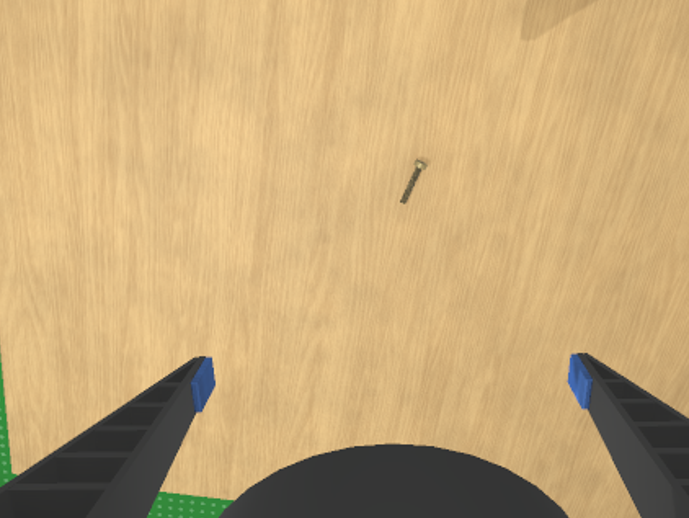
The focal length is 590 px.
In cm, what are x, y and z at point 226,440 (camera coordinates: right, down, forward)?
(-10.4, 16.1, 52.5)

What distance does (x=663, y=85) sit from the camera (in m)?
0.395

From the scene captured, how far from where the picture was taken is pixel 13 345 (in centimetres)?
50.0

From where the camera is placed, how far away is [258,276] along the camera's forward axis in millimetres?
465

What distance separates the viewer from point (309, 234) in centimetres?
45.0

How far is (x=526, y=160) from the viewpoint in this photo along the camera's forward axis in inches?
16.52

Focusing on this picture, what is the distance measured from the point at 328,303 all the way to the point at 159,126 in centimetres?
17.9

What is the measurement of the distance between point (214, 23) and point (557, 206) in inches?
10.73

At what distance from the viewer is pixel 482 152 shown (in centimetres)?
41.9

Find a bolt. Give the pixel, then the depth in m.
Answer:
[413,178], 0.423 m

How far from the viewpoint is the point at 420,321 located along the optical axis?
18.57 inches

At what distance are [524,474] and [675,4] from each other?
0.397 metres

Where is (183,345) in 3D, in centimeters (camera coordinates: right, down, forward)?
(-13.1, 7.1, 49.1)

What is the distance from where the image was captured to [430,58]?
398 millimetres

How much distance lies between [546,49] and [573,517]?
0.422 m
